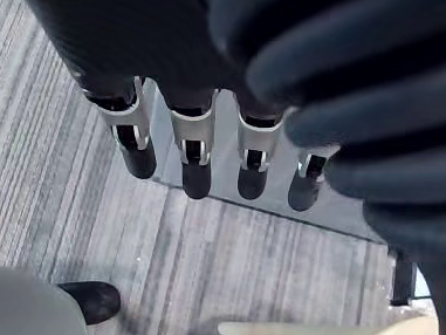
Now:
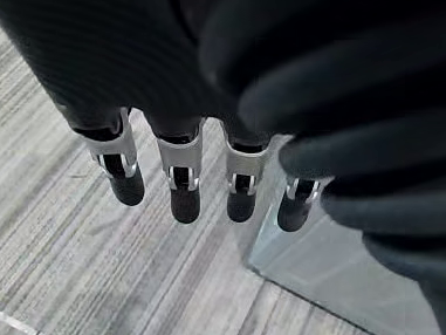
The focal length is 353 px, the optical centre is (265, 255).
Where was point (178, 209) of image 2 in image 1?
moved
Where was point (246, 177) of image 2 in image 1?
moved
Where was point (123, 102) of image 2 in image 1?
on the gripper
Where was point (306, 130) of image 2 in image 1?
on the gripper
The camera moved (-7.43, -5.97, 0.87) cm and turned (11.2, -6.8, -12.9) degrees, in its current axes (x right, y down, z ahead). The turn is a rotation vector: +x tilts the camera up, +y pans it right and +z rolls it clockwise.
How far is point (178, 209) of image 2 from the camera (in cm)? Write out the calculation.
Same point in image 1: it moved, so can't triangulate
Depth ≈ 19.0 cm
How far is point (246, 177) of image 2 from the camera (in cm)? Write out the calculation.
Same point in image 1: it moved, so can't triangulate
Depth ≈ 16.2 cm
